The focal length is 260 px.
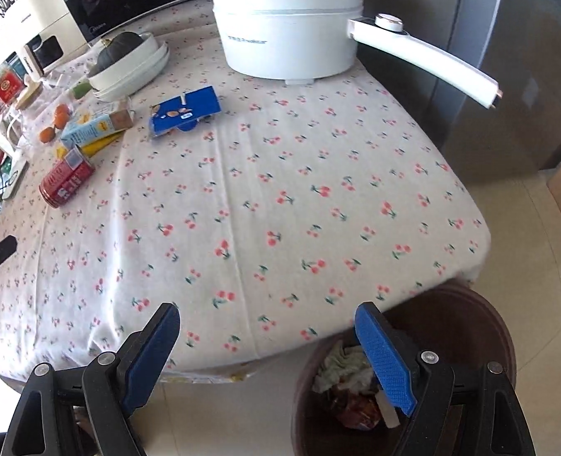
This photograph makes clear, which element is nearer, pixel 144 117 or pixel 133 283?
pixel 133 283

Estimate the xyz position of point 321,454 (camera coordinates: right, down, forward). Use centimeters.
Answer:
(5.1, 25.5, 20.2)

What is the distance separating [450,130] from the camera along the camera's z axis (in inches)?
13.42

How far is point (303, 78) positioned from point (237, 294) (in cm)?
29.3

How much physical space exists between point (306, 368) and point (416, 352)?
0.146 meters

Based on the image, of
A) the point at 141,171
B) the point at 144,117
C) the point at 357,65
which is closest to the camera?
the point at 141,171

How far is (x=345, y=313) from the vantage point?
0.182 metres

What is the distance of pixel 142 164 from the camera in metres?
0.271

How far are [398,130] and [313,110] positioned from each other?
109 millimetres

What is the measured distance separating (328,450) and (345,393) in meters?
0.141

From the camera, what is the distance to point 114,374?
0.059 m

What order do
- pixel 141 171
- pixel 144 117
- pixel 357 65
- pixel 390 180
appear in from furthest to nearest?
pixel 357 65
pixel 144 117
pixel 141 171
pixel 390 180

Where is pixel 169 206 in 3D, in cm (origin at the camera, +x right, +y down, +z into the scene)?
(-11.1, -2.2, 23.8)

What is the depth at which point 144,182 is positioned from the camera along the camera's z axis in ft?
0.840

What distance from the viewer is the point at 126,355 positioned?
66 mm

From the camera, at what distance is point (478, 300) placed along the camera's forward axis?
0.650ft

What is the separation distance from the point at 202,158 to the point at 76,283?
20.8 centimetres

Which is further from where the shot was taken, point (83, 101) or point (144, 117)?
point (83, 101)

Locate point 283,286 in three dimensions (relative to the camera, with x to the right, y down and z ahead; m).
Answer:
(0.003, 0.045, 0.194)

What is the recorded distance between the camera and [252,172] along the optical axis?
250 mm

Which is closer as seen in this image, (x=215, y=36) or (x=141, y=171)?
(x=141, y=171)

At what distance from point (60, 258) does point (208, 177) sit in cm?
22.5

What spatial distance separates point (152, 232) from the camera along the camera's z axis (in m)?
0.225
